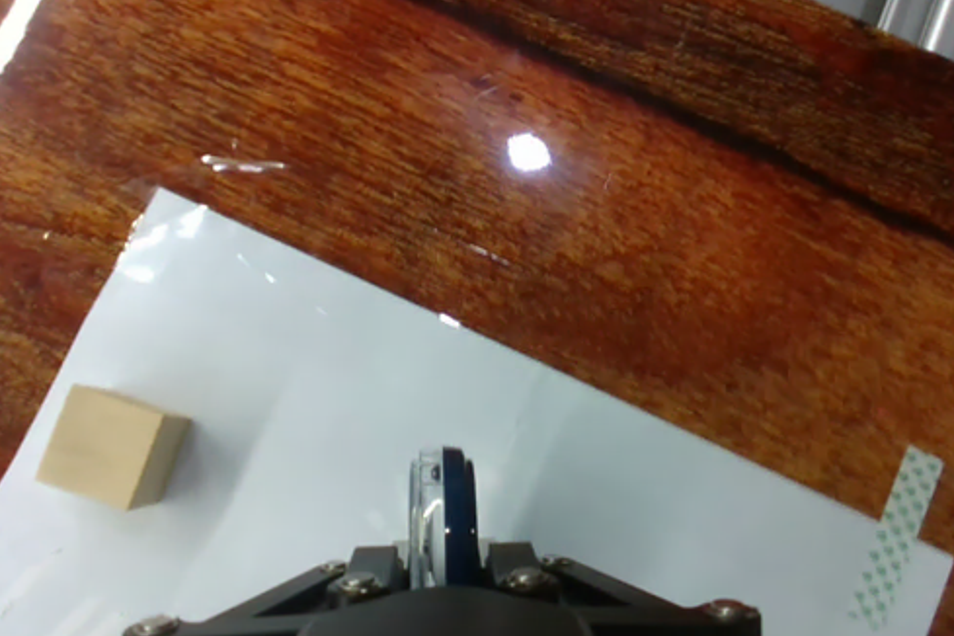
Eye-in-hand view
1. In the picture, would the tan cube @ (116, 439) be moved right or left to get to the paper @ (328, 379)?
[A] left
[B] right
B
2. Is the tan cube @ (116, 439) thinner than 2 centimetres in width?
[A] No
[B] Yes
A
